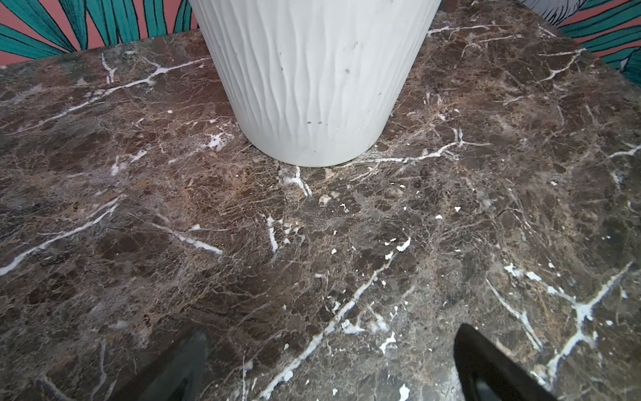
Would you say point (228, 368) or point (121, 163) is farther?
point (121, 163)

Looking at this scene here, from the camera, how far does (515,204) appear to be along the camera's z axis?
31.0cm

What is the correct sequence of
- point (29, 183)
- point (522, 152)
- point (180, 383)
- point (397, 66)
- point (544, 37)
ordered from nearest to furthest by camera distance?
point (180, 383) → point (397, 66) → point (29, 183) → point (522, 152) → point (544, 37)

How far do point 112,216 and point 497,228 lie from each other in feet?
1.430

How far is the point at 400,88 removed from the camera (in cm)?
25.5

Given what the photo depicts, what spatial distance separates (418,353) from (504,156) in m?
0.275

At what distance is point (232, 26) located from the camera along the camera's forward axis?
7.04 inches

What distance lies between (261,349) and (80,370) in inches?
5.80

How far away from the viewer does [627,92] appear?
41.8cm

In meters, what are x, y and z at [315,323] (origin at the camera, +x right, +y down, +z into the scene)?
(-0.005, 0.108, 0.243)

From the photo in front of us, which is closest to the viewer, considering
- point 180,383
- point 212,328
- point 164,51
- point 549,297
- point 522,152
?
point 180,383

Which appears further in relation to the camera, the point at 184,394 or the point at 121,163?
the point at 121,163

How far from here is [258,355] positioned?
0.230 m

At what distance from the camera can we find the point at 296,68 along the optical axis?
19.0cm

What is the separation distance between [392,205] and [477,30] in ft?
1.413

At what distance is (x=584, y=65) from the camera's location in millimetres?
446

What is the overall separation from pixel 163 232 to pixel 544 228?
43.8cm

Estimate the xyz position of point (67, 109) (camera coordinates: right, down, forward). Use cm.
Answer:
(-33.8, -11.3, 34.5)

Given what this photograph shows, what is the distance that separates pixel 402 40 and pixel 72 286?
359 mm

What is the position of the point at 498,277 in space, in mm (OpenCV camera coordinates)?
(192, 78, 268)

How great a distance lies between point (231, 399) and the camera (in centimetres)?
21.6

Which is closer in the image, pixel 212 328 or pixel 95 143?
pixel 212 328

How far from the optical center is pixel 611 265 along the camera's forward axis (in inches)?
10.97
